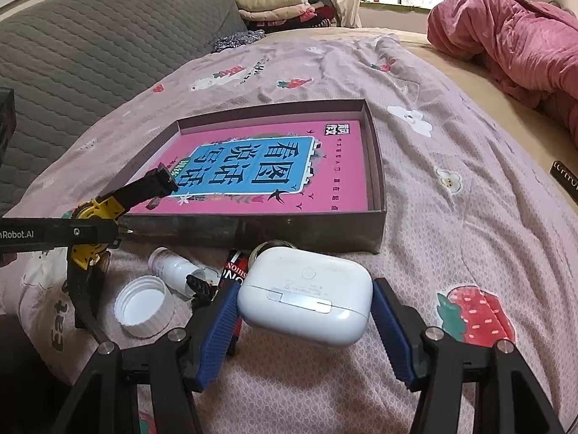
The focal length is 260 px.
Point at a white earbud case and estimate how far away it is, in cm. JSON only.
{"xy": [312, 297], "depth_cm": 10.2}
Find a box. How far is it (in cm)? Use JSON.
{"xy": [296, 172], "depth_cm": 25.5}
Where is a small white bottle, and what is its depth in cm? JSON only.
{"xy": [166, 264], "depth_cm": 17.6}
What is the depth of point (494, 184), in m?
0.22
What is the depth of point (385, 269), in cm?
16.1
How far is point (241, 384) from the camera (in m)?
0.12
